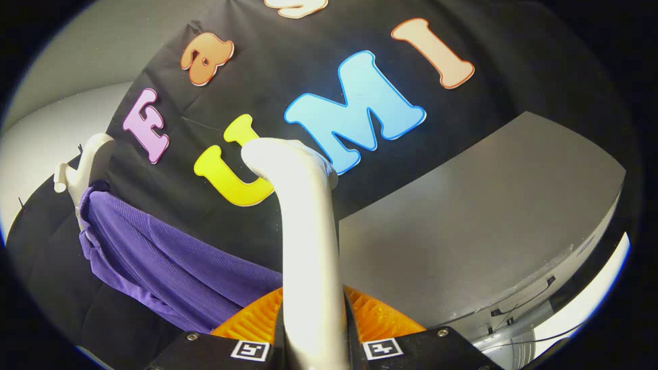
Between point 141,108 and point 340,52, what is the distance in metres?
0.849

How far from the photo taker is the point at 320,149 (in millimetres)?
680

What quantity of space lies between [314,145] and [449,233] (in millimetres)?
503

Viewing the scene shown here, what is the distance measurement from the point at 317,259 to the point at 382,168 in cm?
59.6

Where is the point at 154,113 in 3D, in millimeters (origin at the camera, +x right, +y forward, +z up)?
(-714, 659, 353)

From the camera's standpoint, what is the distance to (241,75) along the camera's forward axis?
606 mm

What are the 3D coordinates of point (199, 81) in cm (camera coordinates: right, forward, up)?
(-45.8, 61.7, 44.0)

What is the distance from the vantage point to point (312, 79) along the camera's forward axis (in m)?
0.595

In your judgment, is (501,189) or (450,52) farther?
(450,52)

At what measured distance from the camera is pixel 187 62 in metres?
0.583

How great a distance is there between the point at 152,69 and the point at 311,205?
103.9 cm

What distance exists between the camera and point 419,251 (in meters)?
0.298

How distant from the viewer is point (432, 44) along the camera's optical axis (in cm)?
48.9

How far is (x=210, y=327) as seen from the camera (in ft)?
0.848

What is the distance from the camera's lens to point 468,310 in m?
0.179

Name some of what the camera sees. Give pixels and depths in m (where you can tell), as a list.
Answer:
- black cloth wall (503, 42)
- thin dark cable (524, 304)
- big gray desk (483, 211): 0.268 m
- pale gray wall (146, 8)

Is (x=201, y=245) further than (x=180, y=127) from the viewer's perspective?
No

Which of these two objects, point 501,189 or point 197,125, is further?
point 197,125
